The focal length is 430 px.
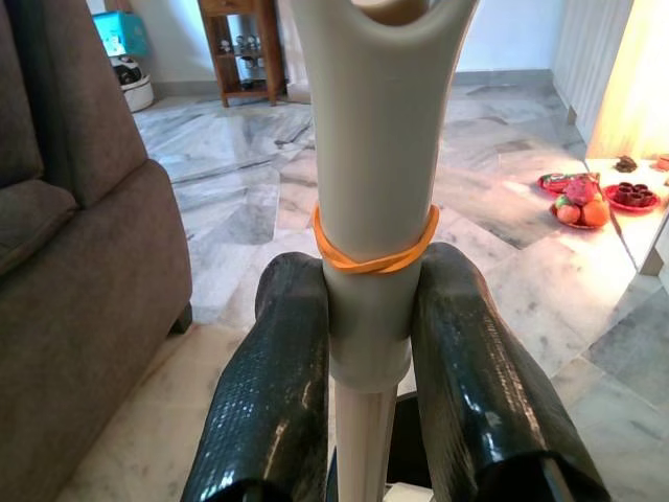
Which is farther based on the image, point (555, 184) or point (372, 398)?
point (555, 184)

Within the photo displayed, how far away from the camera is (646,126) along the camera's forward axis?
4.865ft

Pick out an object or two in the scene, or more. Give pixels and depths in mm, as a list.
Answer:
- broom handle (370, 210): 70 mm

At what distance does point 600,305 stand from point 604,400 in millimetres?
273

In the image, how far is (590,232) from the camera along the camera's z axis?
4.182 feet

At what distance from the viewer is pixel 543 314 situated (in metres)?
1.04

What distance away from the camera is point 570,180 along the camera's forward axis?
52.91 inches

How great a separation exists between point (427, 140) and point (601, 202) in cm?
142.9

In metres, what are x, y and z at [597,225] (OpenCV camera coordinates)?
(0.773, -0.070, 1.269)

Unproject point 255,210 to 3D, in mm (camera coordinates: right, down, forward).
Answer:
(-300, -139, 1556)

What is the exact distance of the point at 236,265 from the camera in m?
1.31

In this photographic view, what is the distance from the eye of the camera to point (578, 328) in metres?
0.99

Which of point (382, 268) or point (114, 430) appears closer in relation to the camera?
point (382, 268)

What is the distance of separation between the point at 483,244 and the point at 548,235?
0.20 m

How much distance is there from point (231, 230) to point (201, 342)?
19.58 inches

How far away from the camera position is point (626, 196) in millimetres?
1324

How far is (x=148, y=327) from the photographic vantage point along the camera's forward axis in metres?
0.89

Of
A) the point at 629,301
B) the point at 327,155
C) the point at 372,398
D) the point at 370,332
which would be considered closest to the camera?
the point at 327,155
